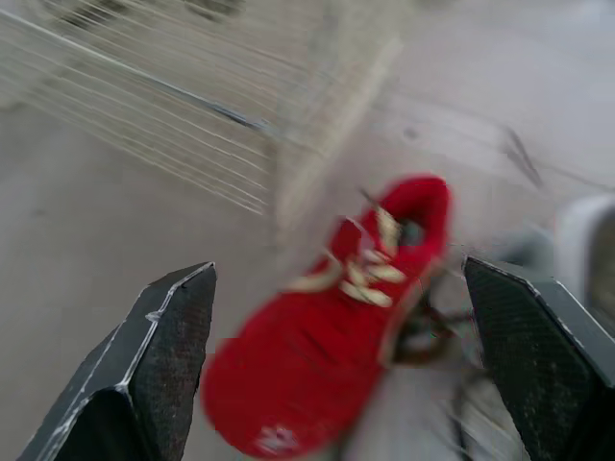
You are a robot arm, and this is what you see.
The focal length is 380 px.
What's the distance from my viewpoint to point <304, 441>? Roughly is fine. 17cm
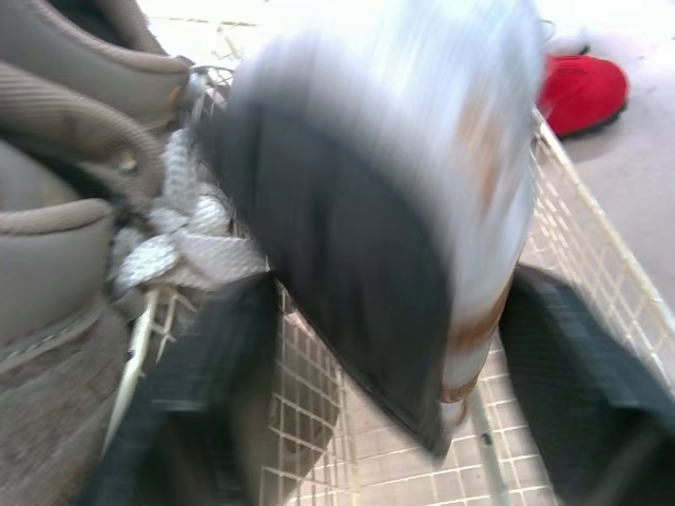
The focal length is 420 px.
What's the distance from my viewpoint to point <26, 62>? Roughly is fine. 11cm
